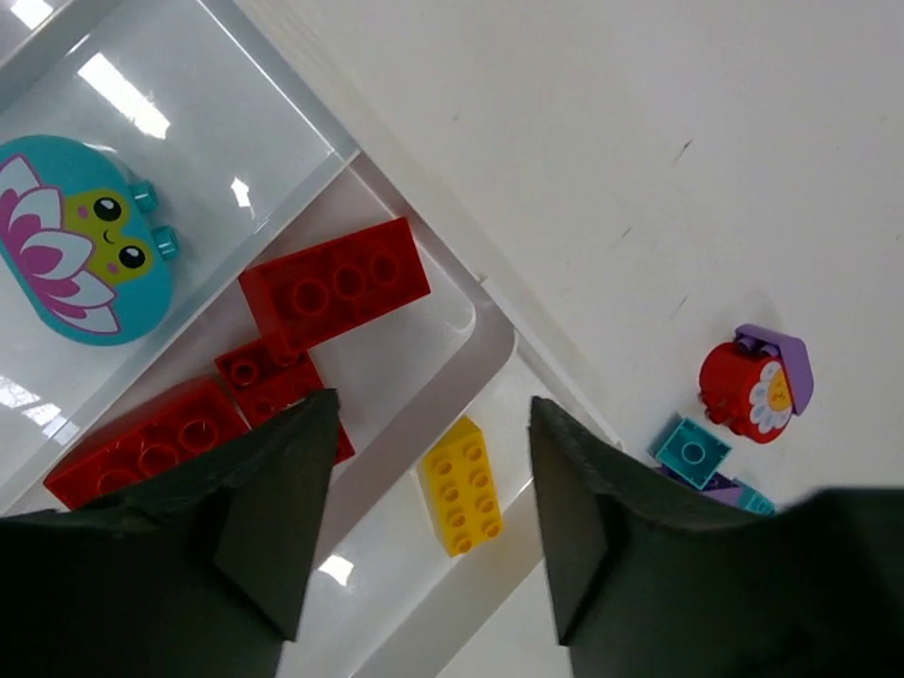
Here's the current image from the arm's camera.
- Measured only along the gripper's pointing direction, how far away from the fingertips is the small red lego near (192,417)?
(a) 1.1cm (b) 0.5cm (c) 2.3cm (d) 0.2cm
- c
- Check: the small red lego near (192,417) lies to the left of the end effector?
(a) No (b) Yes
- b
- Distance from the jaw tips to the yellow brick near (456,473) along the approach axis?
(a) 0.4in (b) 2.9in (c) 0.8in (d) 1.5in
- d
